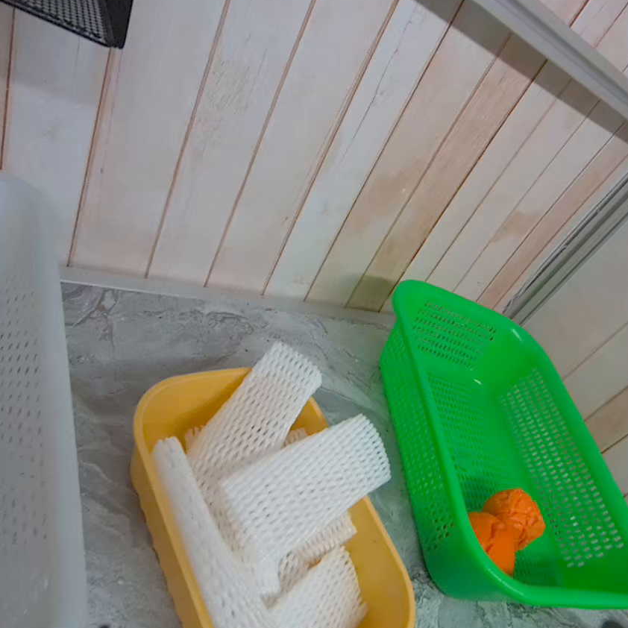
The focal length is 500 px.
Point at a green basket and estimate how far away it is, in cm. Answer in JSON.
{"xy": [491, 429], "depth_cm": 66.7}
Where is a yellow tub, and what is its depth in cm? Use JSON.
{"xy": [182, 400], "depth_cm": 40.2}
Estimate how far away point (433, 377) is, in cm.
67.2
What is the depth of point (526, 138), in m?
0.620
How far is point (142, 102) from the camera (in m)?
0.424
